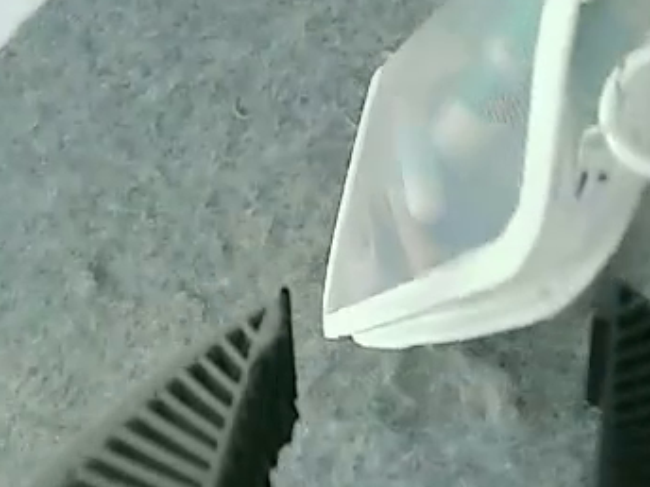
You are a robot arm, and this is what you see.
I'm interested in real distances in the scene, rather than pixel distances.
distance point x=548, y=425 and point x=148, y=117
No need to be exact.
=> 0.27m
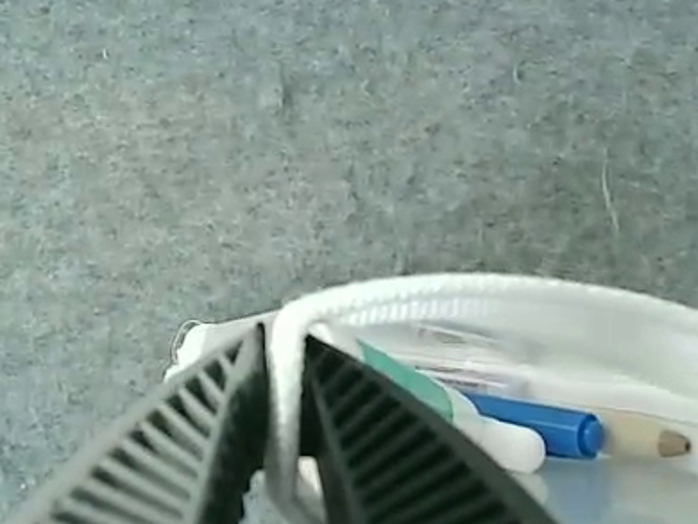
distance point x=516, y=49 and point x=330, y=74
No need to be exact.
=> 0.09m
